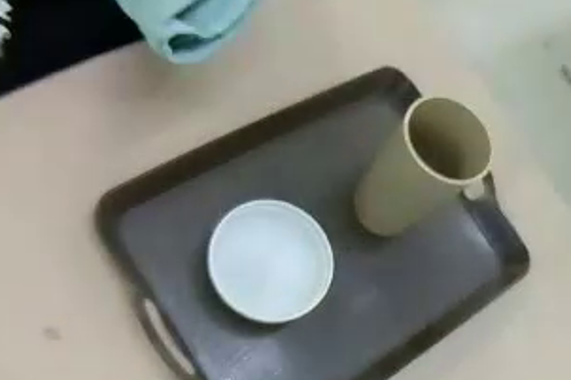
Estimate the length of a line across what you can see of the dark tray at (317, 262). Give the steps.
Physical size ~ 28.5 cm
Opposite edges: (229, 136), (394, 371)
Size in pixels = sqrt((394 - 229)**2 + (371 - 136)**2) = 287 px
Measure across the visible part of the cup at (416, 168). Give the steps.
Physical size ~ 7.8 cm
Opposite edges: (385, 145), (457, 197)
Size in pixels = sqrt((457 - 385)**2 + (197 - 145)**2) = 89 px
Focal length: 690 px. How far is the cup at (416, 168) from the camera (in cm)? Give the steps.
Distance = focal length * physical size / size in pixels = 690 * 7.8 / 89 = 60.5 cm
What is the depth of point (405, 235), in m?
0.723
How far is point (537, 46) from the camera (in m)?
2.220
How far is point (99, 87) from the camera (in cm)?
66.4
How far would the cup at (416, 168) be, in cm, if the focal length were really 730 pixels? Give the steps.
Distance = focal length * physical size / size in pixels = 730 * 7.8 / 89 = 64.0 cm
